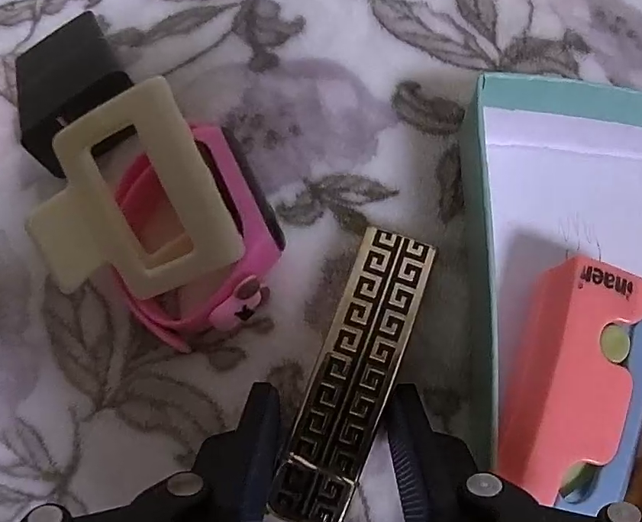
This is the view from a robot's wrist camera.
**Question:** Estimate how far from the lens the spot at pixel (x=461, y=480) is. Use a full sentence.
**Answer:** The distance from the camera to the spot at pixel (x=461, y=480) is 79 millimetres.

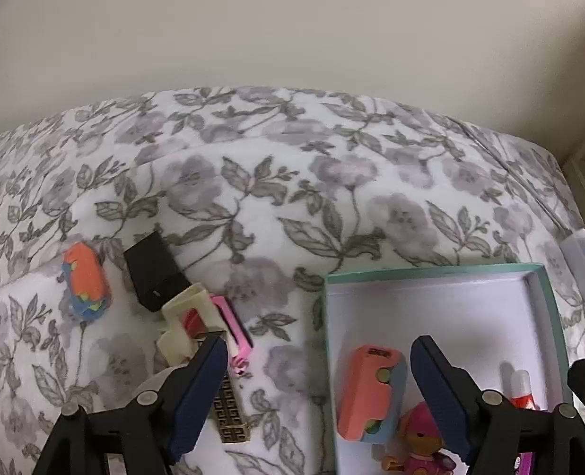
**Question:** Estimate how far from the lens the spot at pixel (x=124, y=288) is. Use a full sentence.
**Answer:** The distance from the camera to the spot at pixel (x=124, y=288) is 225 millimetres.

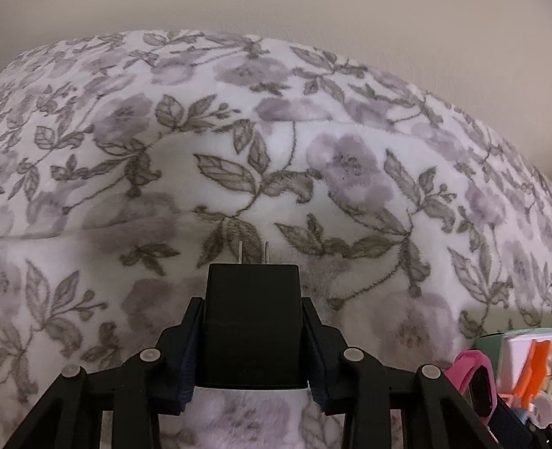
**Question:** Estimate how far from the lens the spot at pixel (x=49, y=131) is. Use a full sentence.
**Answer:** The distance from the camera to the spot at pixel (x=49, y=131) is 195 millimetres.

